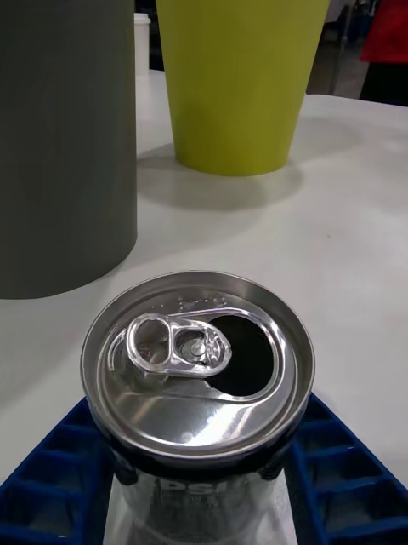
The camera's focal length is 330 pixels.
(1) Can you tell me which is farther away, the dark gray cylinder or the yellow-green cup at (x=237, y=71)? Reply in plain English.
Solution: The yellow-green cup is farther.
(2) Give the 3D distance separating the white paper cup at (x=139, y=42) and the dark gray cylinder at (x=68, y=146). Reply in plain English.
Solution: Roughly 37.5 inches.
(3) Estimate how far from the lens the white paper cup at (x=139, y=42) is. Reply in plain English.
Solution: Roughly 36.9 inches.
